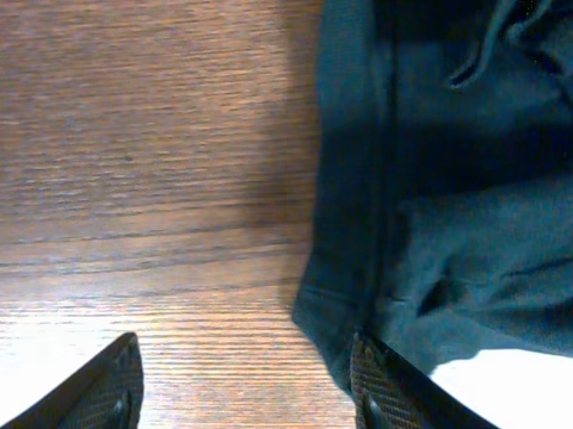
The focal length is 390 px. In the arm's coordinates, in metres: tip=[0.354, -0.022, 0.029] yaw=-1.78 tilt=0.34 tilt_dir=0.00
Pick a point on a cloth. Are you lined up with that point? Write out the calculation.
Cloth: pixel (469, 257)
Spot straight below the gripper: (255, 298)
Gap right in the image ≈ 0.069 m
Gap up in the image ≈ 0.017 m
Image right, in the arm's axes = (cos(yaw), sin(yaw)) = (cos(-1.78), sin(-1.78)) = (-0.208, -0.978)
Image up, in the arm's axes = (-sin(yaw), cos(yaw)) = (0.978, -0.208)
Move = gap right × image right + gap up × image up = 0.069 × (-0.208, -0.978) + 0.017 × (0.978, -0.208) = (0.002, -0.071) m
Goal = tip + move = (0.354, -0.022) + (0.002, -0.071) = (0.356, -0.093) m
Distance to move = √(0.002² + (-0.071)²) = 0.071 m
Lined up (within 0.02 m)? 0.071 ≥ 0.02, so no
